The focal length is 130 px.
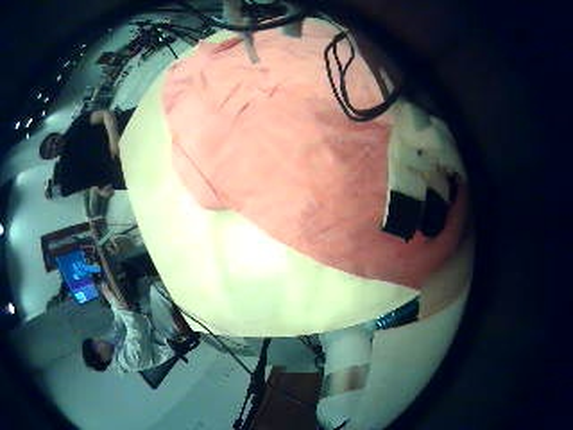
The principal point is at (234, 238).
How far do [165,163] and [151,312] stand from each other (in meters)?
1.227

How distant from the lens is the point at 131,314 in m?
0.685

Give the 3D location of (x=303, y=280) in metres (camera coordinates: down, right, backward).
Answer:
(0.064, 0.105, -0.184)

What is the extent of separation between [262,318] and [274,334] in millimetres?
52

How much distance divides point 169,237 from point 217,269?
147 millimetres

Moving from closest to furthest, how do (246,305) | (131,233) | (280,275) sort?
(280,275), (246,305), (131,233)

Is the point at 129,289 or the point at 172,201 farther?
the point at 129,289

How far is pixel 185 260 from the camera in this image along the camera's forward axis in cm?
29.5

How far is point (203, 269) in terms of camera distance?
0.900ft

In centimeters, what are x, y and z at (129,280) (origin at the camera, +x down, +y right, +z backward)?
(53.8, -133.2, -139.4)

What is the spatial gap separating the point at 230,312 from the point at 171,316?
0.905 meters

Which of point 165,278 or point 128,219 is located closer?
point 165,278

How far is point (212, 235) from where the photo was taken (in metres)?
0.239

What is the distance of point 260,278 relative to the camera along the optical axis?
0.217 meters

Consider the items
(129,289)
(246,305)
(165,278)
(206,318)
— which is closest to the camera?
(246,305)

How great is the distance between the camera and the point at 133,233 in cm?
197.4

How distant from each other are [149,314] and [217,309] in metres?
1.099

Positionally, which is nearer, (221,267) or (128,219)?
(221,267)

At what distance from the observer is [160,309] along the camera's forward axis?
0.869 meters

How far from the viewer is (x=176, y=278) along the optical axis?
0.335m

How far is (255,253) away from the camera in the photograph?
0.687ft

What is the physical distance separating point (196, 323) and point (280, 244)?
35.8 cm

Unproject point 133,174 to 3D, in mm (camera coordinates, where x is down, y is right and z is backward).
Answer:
(-196, -309, -324)
